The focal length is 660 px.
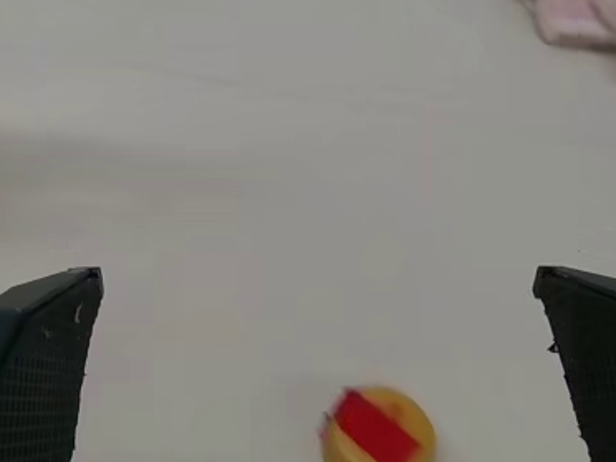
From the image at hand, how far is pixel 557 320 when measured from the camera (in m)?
0.102

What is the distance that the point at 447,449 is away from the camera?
226 millimetres

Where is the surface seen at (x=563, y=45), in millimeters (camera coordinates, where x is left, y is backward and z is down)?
(-170, -450, -124)

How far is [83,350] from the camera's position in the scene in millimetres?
91

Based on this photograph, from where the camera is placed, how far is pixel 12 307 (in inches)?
2.91

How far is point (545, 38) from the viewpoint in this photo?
447 millimetres

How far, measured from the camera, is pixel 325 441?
0.700 ft

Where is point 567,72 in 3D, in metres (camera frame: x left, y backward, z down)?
(-0.165, -0.430, -0.102)

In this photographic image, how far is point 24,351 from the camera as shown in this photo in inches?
2.74

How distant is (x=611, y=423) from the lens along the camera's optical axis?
0.287 feet

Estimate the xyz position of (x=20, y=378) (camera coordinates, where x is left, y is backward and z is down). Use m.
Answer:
(0.031, -0.069, 0.016)

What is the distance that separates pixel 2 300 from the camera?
77mm
